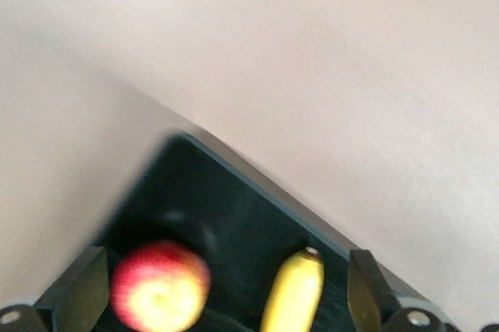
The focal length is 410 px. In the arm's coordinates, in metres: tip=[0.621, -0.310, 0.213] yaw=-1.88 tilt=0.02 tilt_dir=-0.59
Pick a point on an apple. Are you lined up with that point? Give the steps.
Apple: at (161, 281)
Where the gripper would land: (242, 168)
Error right in the picture ≈ -0.064 m
Error up in the picture ≈ -0.077 m
Picture right, in the arm's axes = (cos(yaw), sin(yaw)) = (cos(-1.88), sin(-1.88)) = (-0.304, -0.953)
Picture up, in the arm's axes = (-sin(yaw), cos(yaw)) = (0.953, -0.304)
Move = error right × picture right + error up × picture up = -0.064 × (-0.304, -0.953) + (-0.077) × (0.953, -0.304) = (-0.054, 0.084) m
Target = tip + move = (0.621, -0.310) + (-0.054, 0.084) = (0.567, -0.226) m
Length of the move = √((-0.054)² + 0.084²) = 0.100 m
Lined up (within 0.02 m)? 0.100 ≥ 0.02, so no
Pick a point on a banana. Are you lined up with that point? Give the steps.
Banana: at (289, 313)
Where the gripper would land: (242, 168)
Error right in the picture ≈ 0.038 m
Error up in the picture ≈ -0.116 m
Picture right, in the arm's axes = (cos(yaw), sin(yaw)) = (cos(-1.88), sin(-1.88)) = (-0.304, -0.953)
Picture up, in the arm's axes = (-sin(yaw), cos(yaw)) = (0.953, -0.304)
Move = error right × picture right + error up × picture up = 0.038 × (-0.304, -0.953) + (-0.116) × (0.953, -0.304) = (-0.122, -0.001) m
Target = tip + move = (0.621, -0.310) + (-0.122, -0.001) = (0.499, -0.311) m
Length of the move = √((-0.122)² + (-0.001)²) = 0.122 m
Lined up (within 0.02 m)? 0.122 ≥ 0.02, so no
